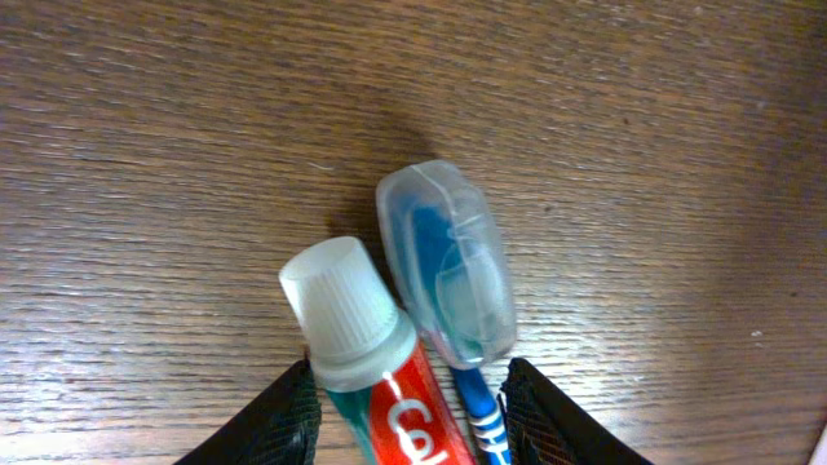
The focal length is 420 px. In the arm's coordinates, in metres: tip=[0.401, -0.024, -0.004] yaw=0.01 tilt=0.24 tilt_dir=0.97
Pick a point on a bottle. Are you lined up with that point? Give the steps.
Bottle: pixel (368, 359)
Spot straight below the gripper: (410, 381)
Error right in the image ≈ -0.010 m
Error up in the image ≈ 0.013 m
Image right, in the arm's axes = (cos(yaw), sin(yaw)) = (cos(0.01), sin(0.01)) = (1.000, 0.010)
Image up, in the arm's axes = (-sin(yaw), cos(yaw)) = (-0.010, 1.000)
Move = error right * image right + error up * image up = -0.010 * (1.000, 0.010) + 0.013 * (-0.010, 1.000) = (-0.010, 0.013) m
Goal = tip + move = (0.401, -0.024) + (-0.010, 0.013) = (0.391, -0.011) m
Distance to move = sqrt((-0.010)^2 + 0.013^2) = 0.016 m
Lined up (within 0.02 m)? 0.016 < 0.02, so yes
